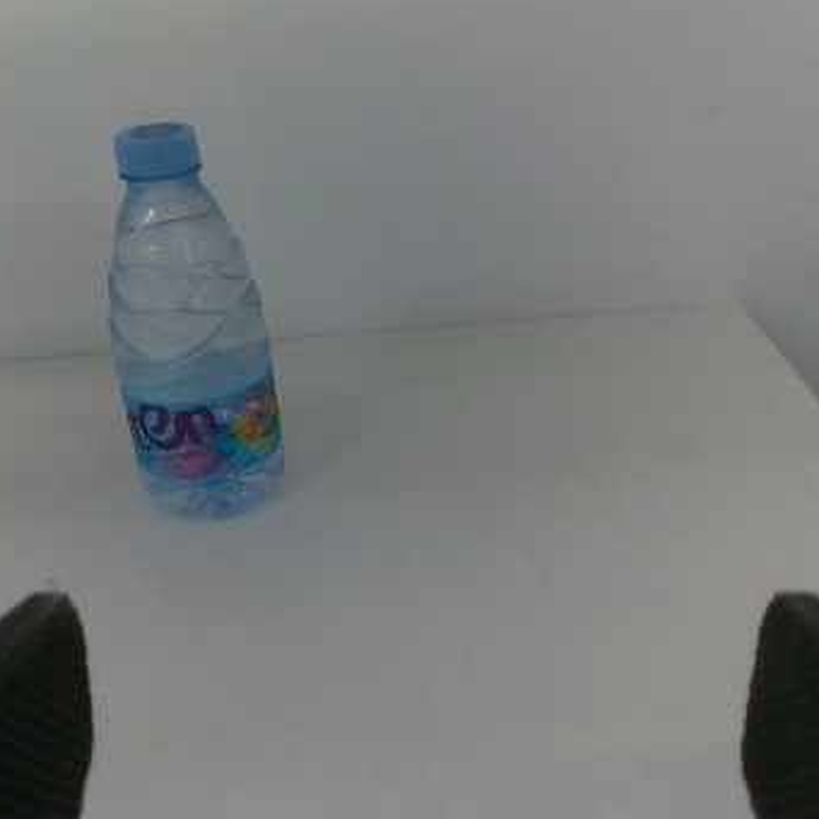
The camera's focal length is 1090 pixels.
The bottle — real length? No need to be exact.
17 cm.
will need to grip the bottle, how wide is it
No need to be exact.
6 cm.
